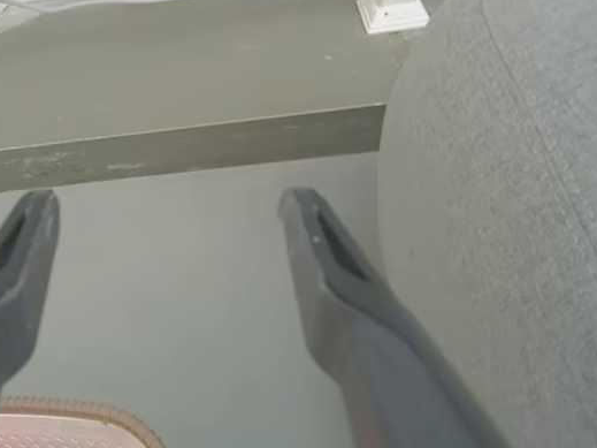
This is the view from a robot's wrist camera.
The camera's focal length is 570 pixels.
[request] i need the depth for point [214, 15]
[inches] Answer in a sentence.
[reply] Looking through the camera, point [214, 15] is about 29.0 in away.
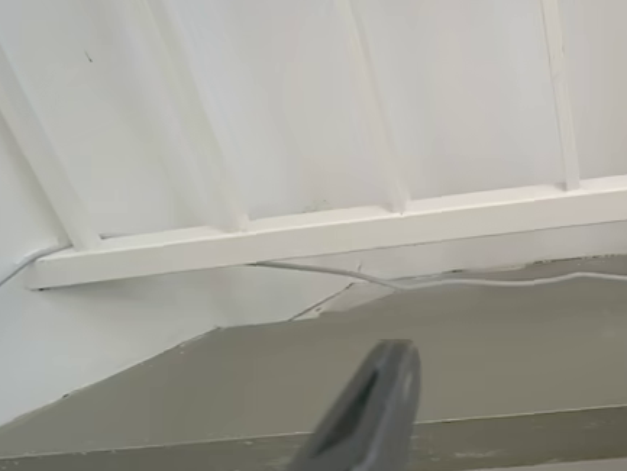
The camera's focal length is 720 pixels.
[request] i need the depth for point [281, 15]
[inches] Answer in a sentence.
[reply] Looking through the camera, point [281, 15] is about 39.3 in away.
